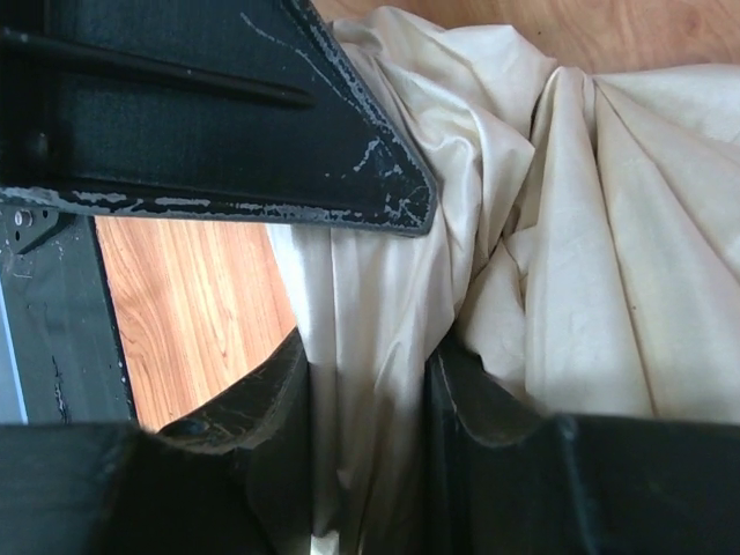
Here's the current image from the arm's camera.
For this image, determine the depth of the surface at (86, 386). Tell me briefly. Looks like 28.2 cm.
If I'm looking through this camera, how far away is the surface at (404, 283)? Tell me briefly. I'd estimate 11.0 cm.
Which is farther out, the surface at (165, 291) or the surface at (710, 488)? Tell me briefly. Probably the surface at (165, 291).
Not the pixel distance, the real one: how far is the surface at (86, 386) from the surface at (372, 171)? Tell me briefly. ~25.8 cm
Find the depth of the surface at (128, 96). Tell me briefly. The camera is 8.1 cm from the surface at (128, 96).
